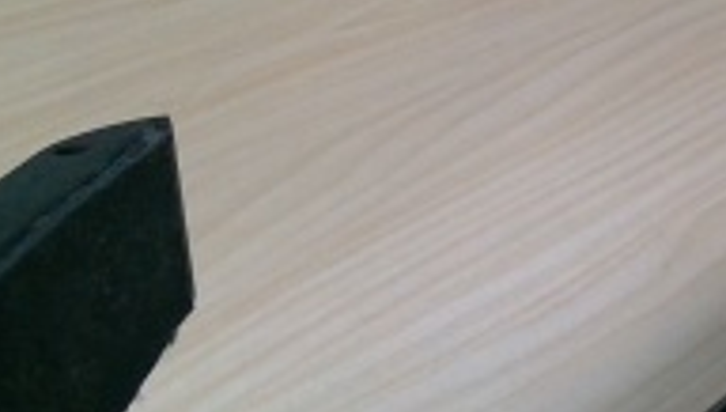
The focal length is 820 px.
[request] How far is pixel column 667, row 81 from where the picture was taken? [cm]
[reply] Estimated at 33.0 cm.
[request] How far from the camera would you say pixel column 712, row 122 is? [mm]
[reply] Somewhere near 312 mm.
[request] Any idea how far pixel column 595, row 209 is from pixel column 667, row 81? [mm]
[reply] That's roughly 81 mm.
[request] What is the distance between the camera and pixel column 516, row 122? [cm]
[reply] Pixel column 516, row 122 sits about 31.9 cm away.
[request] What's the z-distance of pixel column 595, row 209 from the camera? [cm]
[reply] The camera is 28.9 cm from pixel column 595, row 209.
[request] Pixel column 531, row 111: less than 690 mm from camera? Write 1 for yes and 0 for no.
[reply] 1
